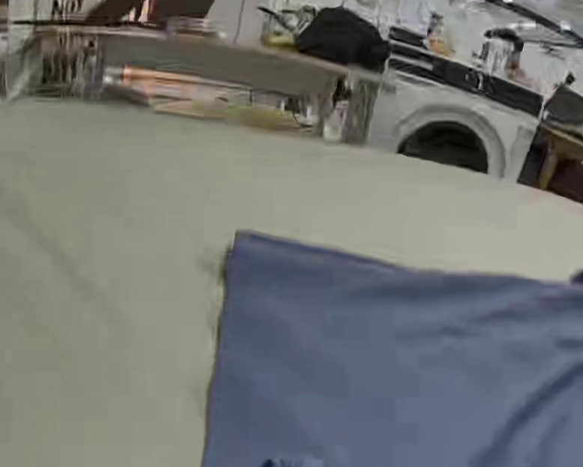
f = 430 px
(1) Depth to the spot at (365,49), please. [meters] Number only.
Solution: 1.202
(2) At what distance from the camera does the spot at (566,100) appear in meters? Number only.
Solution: 1.547
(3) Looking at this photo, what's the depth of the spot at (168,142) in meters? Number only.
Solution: 0.611
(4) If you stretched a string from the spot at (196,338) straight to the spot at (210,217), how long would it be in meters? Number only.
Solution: 0.179
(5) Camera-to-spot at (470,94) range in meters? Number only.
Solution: 1.274
